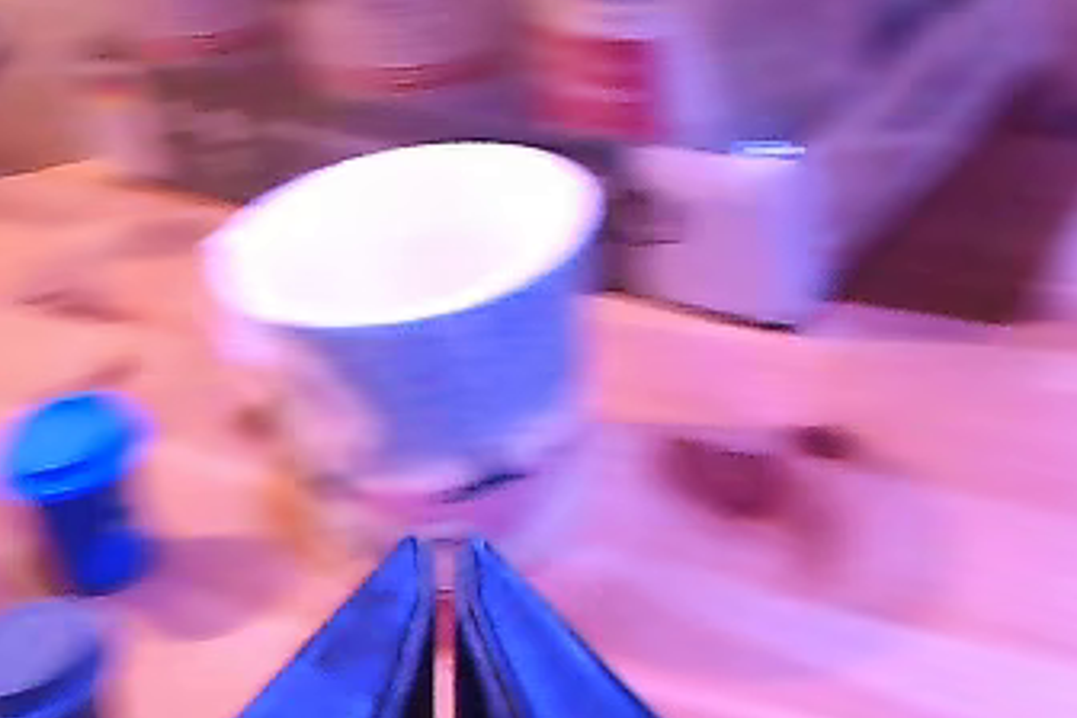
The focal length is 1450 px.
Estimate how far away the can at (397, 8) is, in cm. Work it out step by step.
Real size ≈ 7.7 cm
Edges: (290, 8), (504, 8)
Size in the image = 504 - 290 = 214 px
Distance from the camera = focal length * real size / size in the image = 1450 * 7.7 / 214 = 52.2 cm
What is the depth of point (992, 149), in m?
0.546
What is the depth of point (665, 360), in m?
0.455
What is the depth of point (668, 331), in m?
0.471
